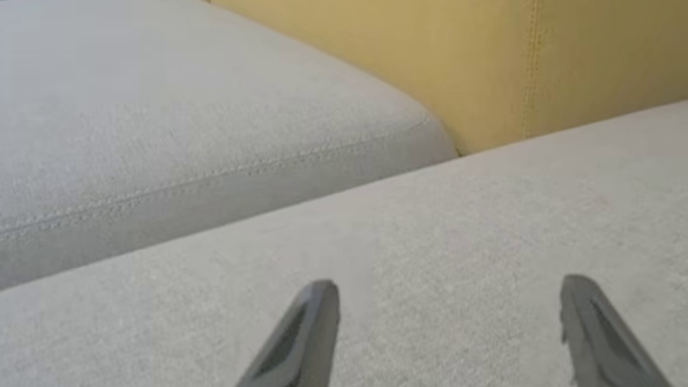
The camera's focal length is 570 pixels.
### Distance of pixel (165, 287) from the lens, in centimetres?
That's 26.2 cm.

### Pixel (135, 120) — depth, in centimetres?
Looks like 52.4 cm.

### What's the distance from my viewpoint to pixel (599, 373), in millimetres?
I'd say 74 mm.

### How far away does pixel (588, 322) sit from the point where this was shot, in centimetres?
Depth: 8.3 cm.

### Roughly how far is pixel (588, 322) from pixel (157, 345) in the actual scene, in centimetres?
Around 17.7 cm, point to point.

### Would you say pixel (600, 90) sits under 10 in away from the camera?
No

